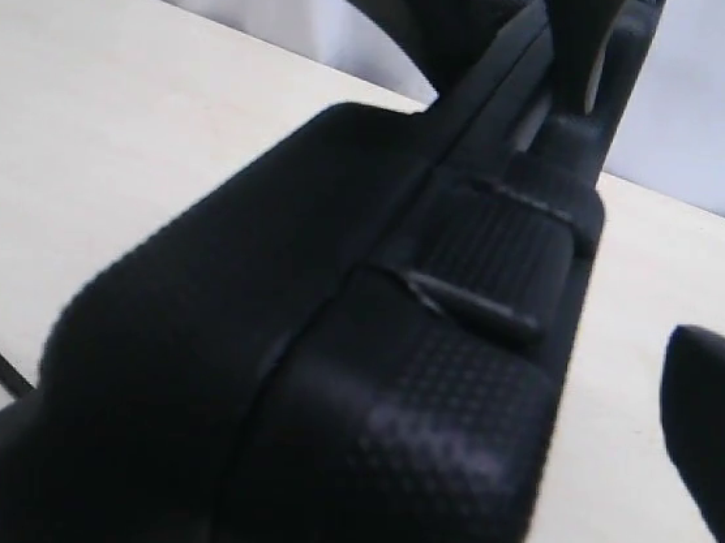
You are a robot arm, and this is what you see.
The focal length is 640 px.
the point at column 695, row 106 distance from lens ... 56.1 cm
proximity winner the point at column 217, row 60 vs the point at column 78, row 173 ... the point at column 78, row 173
depth of the point at column 206, row 106 ... 53.6 cm
the point at column 406, row 68 vs the point at column 214, row 149 farther ... the point at column 406, row 68
